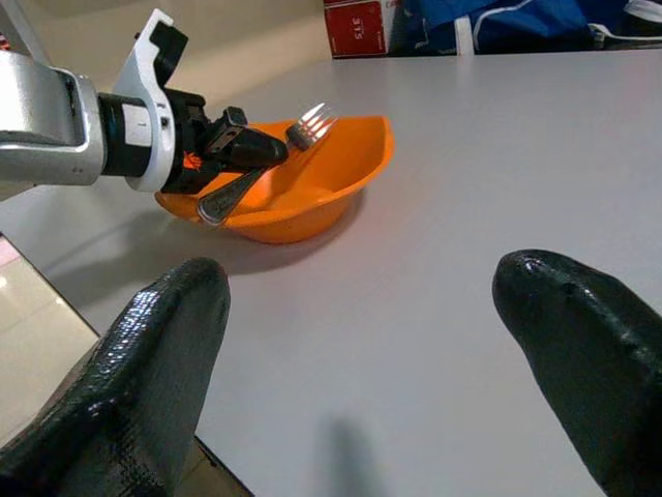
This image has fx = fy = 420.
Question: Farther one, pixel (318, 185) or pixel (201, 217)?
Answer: pixel (318, 185)

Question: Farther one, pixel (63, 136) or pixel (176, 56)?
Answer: pixel (176, 56)

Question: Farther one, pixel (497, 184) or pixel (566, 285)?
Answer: pixel (497, 184)

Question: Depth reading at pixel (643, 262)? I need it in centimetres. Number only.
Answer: 23.1

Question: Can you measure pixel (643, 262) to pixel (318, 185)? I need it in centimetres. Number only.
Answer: 24.8

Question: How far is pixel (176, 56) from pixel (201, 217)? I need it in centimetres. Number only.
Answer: 11.1

